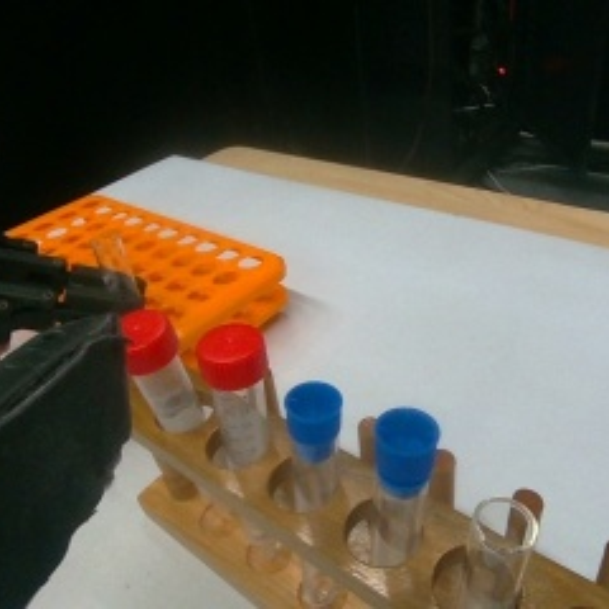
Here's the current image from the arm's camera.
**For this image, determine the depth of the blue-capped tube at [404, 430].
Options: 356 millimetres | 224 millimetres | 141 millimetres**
141 millimetres

